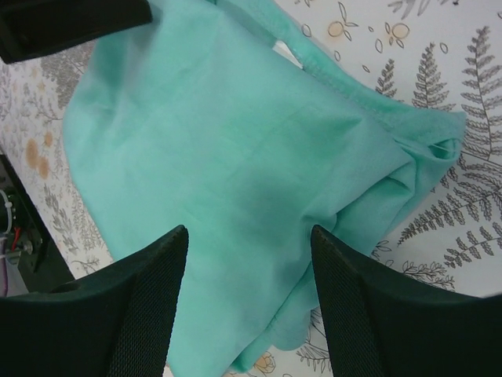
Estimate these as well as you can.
sideways offset of the floral cloth at (424, 53) from fingertips = 8.3 cm to the right
the floral cloth at (424, 53) distance from lens = 14.4 cm
